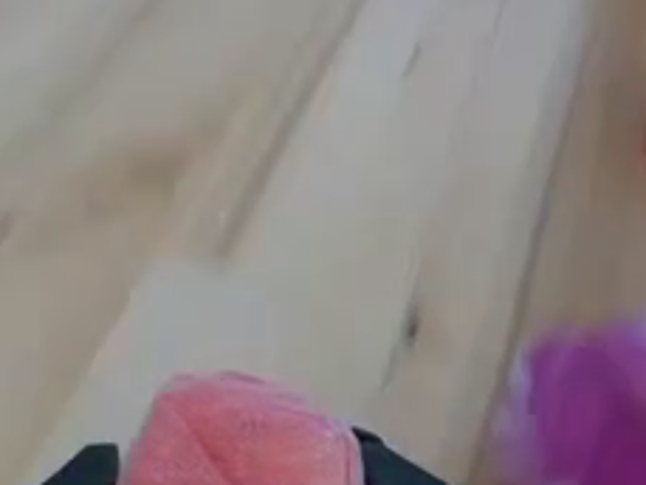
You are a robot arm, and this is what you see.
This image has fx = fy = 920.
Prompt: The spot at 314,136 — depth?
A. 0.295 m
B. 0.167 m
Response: A

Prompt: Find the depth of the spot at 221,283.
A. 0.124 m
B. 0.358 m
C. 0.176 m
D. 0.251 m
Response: D

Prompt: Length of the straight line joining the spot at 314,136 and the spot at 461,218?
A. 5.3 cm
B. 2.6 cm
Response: A

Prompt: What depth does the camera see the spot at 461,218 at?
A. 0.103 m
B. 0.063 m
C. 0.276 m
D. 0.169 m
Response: C

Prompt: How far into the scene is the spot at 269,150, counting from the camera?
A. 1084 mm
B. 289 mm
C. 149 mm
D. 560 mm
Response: B

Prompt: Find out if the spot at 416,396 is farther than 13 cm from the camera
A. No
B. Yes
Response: B

